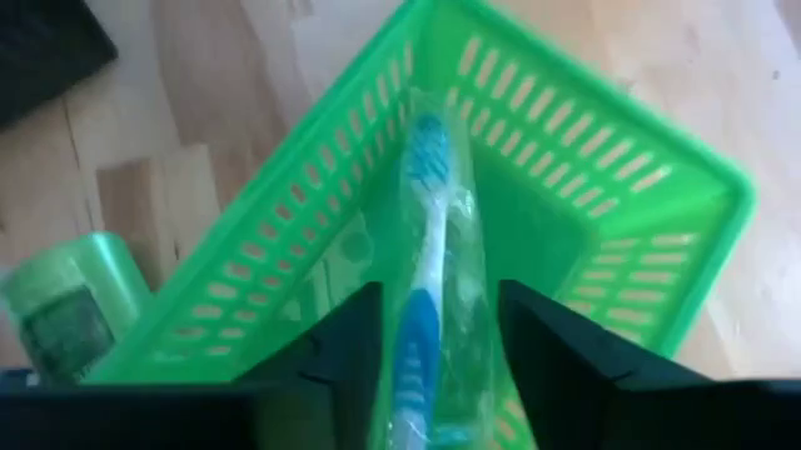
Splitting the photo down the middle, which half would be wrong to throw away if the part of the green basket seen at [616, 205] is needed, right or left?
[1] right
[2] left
[1] right
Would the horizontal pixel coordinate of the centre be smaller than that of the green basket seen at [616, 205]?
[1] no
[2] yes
[2] yes
